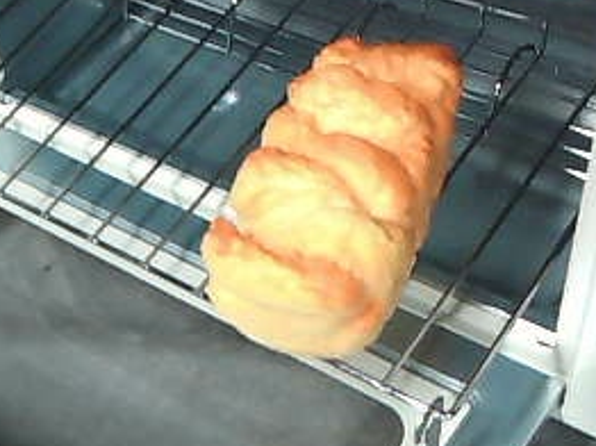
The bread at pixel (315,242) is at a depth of 28.5 centimeters.
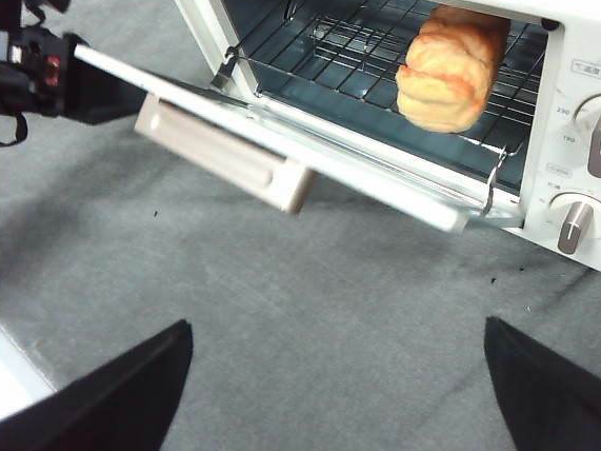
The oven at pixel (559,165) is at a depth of 26.3 centimeters.
